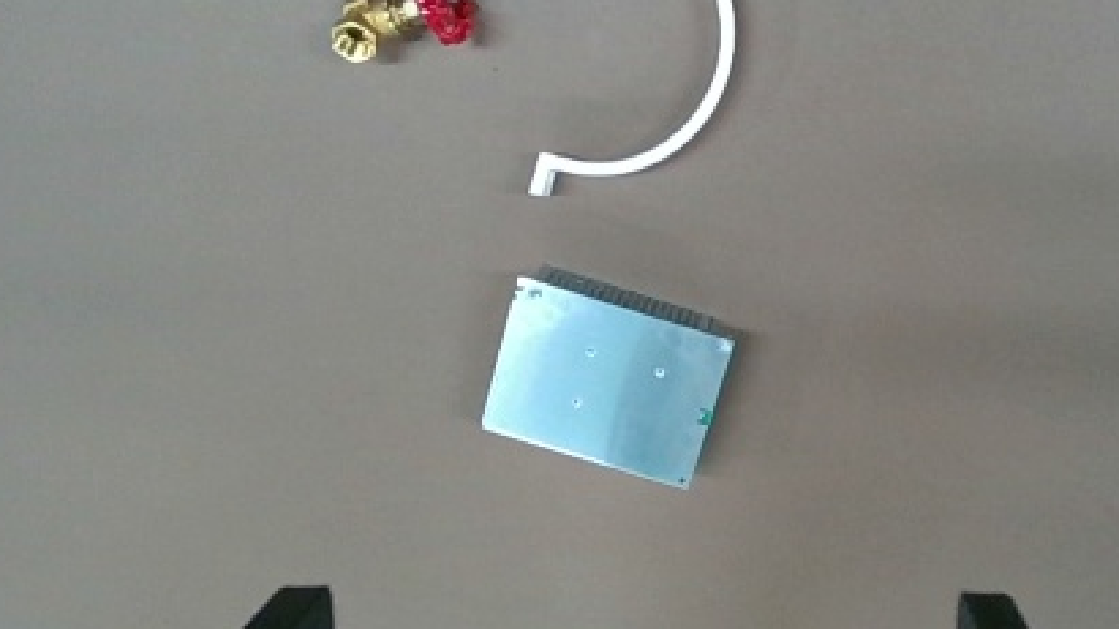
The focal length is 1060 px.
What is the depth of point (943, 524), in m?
0.664
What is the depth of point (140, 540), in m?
0.699
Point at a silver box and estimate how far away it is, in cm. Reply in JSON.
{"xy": [608, 377], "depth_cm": 61.6}
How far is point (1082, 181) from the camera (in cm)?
61.3
